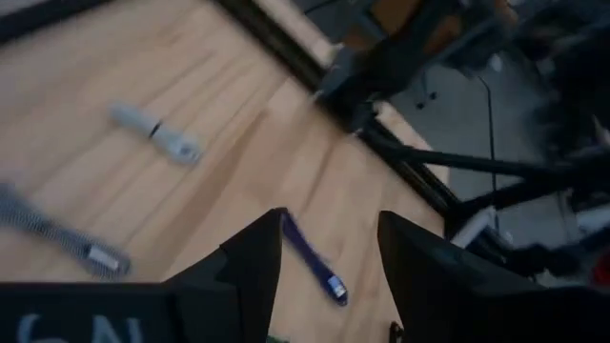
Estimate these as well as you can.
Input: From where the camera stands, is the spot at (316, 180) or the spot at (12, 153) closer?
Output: The spot at (12, 153)
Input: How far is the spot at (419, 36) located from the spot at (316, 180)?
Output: 0.283m
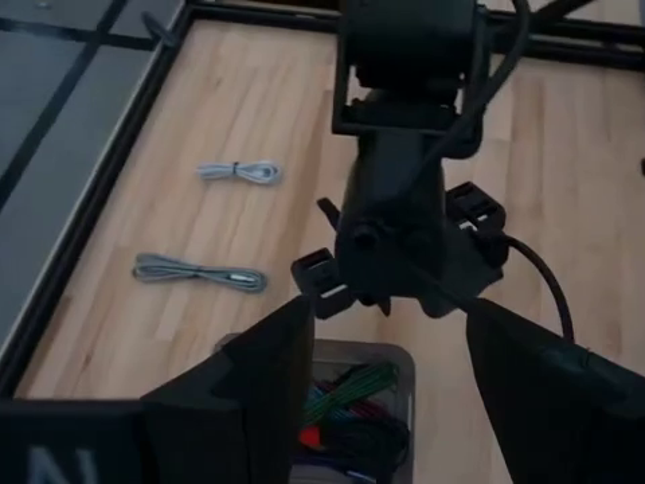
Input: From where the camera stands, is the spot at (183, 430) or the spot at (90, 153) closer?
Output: The spot at (183, 430)
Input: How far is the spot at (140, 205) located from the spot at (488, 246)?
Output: 0.477m
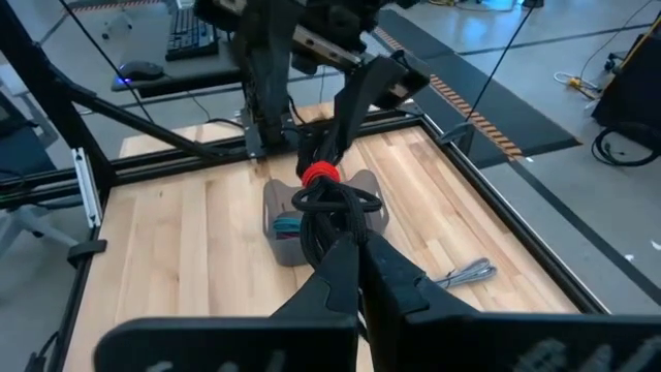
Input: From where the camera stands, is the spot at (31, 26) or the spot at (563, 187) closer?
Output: The spot at (563, 187)
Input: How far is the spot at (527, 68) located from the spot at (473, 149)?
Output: 1.403m
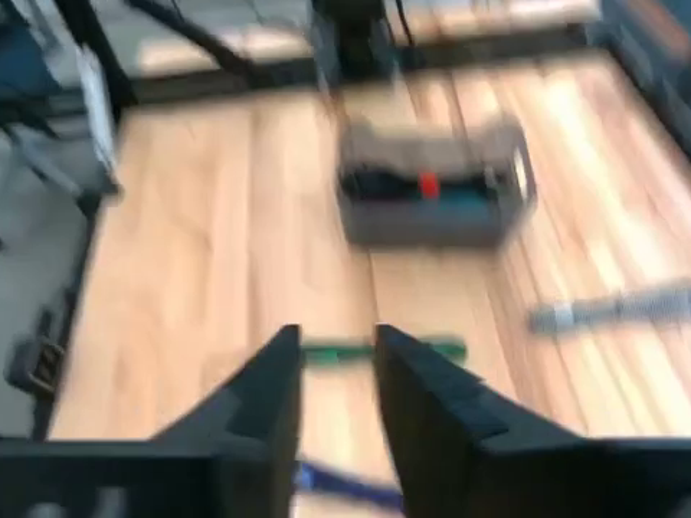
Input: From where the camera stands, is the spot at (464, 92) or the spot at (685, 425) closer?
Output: The spot at (685, 425)
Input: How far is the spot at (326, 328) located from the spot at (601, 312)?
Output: 0.269m
